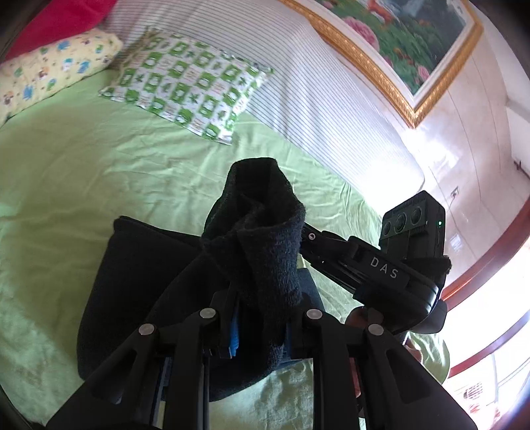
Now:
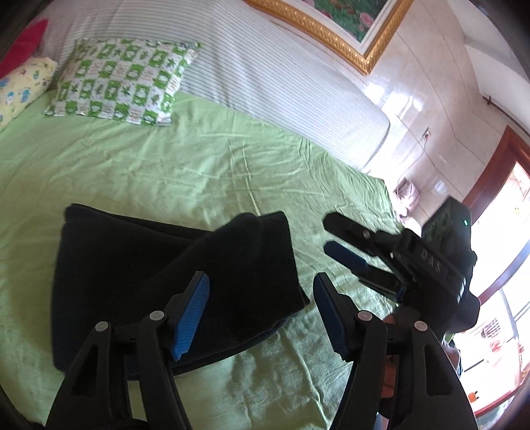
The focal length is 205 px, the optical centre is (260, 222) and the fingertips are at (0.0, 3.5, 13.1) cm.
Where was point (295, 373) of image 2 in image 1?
[312, 400]
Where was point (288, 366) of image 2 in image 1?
[307, 393]
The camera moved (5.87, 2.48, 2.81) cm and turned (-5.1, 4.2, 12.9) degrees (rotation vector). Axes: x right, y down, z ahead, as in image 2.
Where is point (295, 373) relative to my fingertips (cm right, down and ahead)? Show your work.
Same point in image 1: (312, 400)
Lens distortion: too large to triangulate
Depth: about 17.2 cm
Right of the camera: about 3.8 cm
Down from the camera: about 16.2 cm
From the fingertips = (right, down, depth) - fingertips = (3.8, 16.2, 17.2) - (0.0, 3.5, 13.1) = (3.8, 12.7, 4.1) cm
Would closing now pinch that exact spot? no
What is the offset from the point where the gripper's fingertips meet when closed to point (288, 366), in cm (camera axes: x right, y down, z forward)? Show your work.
Same point in image 1: (307, 393)
Lens distortion: too large to triangulate
Depth: about 17.7 cm
Right of the camera: about 2.9 cm
Down from the camera: about 15.3 cm
From the fingertips = (right, down, depth) - fingertips = (2.9, 15.3, 17.7) - (0.0, 3.5, 13.1) = (2.9, 11.8, 4.6) cm
Would closing now pinch that exact spot? no
